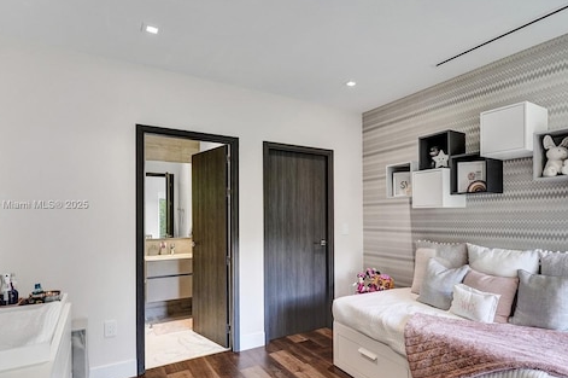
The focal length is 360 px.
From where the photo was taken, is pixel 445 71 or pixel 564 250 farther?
pixel 445 71

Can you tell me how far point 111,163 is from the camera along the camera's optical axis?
3123mm

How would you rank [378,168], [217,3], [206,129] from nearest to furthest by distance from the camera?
[217,3]
[206,129]
[378,168]

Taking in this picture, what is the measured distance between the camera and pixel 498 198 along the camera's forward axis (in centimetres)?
291

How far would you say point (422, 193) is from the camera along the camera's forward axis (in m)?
3.33

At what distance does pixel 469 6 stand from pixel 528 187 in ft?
4.73

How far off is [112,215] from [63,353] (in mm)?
1288

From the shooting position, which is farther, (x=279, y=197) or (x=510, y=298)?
(x=279, y=197)

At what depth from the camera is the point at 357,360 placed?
2.78 m

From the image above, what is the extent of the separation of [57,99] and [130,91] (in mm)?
524

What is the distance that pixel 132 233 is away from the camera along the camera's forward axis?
3.14 m

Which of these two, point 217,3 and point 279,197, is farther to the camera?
point 279,197

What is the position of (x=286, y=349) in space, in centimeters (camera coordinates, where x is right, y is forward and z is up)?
(4, 354, -159)

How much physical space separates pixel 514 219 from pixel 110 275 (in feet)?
10.8

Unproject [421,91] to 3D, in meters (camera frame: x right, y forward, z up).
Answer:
(1.44, 3.71, 1.01)

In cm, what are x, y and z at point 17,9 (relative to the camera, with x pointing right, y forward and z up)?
(-164, 250, 111)

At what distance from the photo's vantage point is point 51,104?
2.97 metres

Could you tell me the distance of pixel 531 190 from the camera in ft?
8.76

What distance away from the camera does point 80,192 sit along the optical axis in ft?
9.85

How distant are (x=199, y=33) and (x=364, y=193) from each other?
8.66 ft

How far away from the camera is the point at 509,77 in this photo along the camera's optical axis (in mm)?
2873

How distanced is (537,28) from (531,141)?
78 cm

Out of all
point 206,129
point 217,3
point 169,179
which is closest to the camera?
point 217,3
